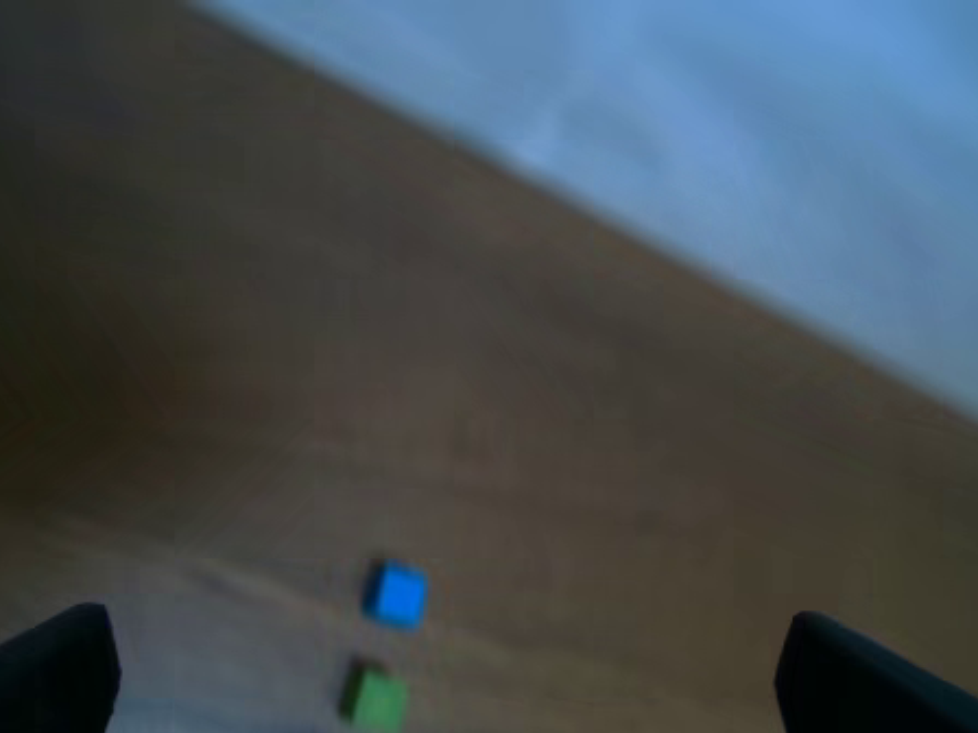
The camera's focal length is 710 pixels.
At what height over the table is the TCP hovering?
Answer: I'd estimate 32.7 cm.
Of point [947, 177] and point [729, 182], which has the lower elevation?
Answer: It's point [729, 182].
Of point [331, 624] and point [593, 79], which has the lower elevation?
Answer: Point [331, 624] is lower.
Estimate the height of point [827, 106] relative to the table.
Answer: Its height is 19.9 cm.
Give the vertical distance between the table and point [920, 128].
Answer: Its height is 22.3 cm.
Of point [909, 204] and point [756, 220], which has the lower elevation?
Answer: It's point [756, 220].
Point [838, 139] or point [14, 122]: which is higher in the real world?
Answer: Point [838, 139] is higher.
